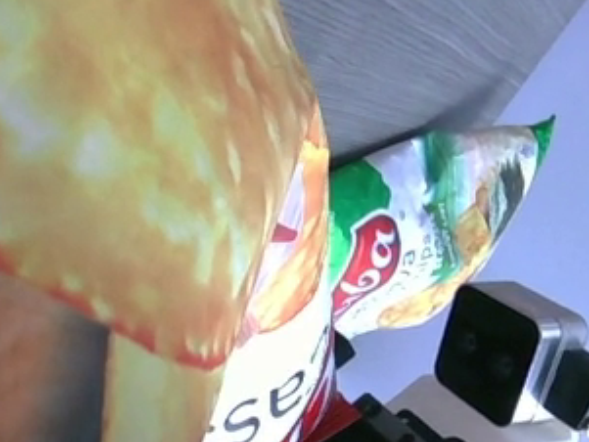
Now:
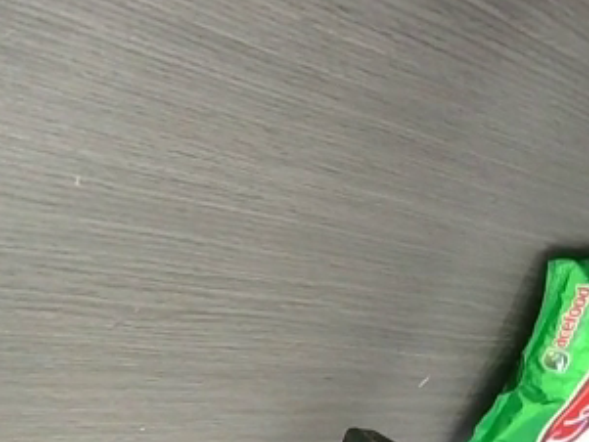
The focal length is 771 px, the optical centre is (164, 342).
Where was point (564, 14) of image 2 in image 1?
out of view
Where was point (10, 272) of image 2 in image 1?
out of view
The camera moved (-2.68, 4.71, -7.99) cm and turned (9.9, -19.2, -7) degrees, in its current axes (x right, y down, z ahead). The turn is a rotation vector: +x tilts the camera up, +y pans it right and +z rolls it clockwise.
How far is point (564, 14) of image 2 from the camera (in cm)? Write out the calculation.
Match in image 1: out of view, so can't triangulate
Estimated depth ≈ 31.7 cm
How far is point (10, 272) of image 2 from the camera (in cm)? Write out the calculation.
Match in image 1: out of view, so can't triangulate
Estimated depth ≈ 27.5 cm
